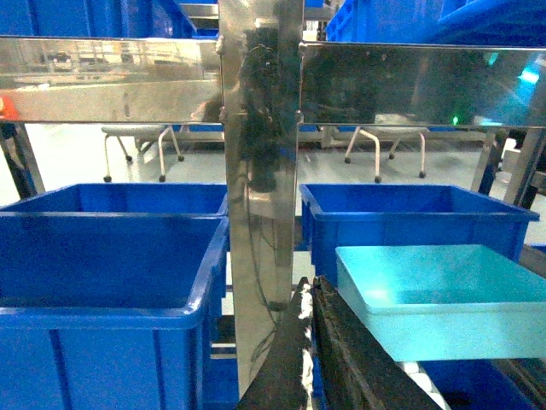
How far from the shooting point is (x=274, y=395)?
0.199ft

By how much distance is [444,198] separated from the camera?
3.430ft

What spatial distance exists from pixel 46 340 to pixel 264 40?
34.1cm

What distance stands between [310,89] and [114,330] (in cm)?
29.2

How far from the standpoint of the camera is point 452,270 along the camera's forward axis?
2.389 feet

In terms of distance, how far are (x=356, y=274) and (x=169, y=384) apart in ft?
1.493

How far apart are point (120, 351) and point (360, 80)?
1.072 ft

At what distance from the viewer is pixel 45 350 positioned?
1.097 feet

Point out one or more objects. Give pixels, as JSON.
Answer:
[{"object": "steel post", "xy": [261, 197]}]

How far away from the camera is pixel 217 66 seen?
0.169 m

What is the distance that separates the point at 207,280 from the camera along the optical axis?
1.326 feet

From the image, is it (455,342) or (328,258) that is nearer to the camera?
(455,342)

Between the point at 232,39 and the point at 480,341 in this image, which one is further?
the point at 480,341

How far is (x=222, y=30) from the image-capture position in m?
0.195

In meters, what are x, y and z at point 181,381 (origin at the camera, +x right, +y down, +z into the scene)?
(-0.102, 0.174, 0.357)

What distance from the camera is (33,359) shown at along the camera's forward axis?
33.8 centimetres

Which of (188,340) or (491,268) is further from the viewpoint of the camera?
(491,268)

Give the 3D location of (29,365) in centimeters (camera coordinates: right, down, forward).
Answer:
(-24.6, 14.9, 34.0)
